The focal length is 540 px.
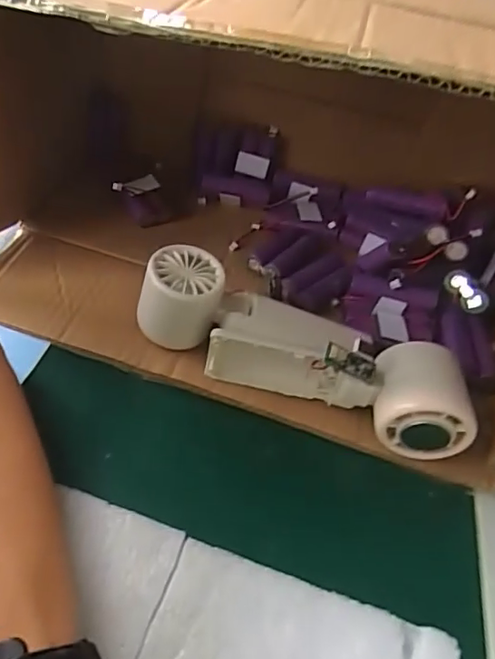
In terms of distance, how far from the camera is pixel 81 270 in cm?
42.2

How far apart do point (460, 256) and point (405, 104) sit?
15.0 cm

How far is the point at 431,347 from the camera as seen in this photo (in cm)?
36.3

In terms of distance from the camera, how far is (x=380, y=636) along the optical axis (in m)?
0.28

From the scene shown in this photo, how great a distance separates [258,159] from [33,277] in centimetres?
23.9

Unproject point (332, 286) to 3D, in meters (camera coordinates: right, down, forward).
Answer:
(0.067, -0.037, 0.456)

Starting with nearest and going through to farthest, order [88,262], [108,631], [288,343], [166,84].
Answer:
[108,631] → [288,343] → [88,262] → [166,84]

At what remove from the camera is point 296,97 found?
18.88 inches

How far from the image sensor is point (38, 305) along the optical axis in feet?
1.28

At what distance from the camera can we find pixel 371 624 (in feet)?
0.94

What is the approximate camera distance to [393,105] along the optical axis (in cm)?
48.2

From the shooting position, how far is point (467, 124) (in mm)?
499

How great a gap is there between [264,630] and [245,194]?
0.36 meters

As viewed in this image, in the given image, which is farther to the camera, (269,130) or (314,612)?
(269,130)

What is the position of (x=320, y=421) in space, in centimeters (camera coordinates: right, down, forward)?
(4.6, 6.0, 37.2)

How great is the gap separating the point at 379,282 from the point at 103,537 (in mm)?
270

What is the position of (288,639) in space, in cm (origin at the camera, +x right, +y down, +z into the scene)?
(1.8, 14.8, 27.5)

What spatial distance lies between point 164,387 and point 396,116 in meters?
0.32

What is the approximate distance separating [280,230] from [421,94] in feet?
0.54

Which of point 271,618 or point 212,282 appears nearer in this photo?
point 271,618

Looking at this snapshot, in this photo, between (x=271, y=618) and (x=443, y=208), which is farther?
(x=443, y=208)

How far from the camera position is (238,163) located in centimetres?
51.3

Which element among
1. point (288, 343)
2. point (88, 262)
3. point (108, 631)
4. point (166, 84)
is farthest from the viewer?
point (166, 84)
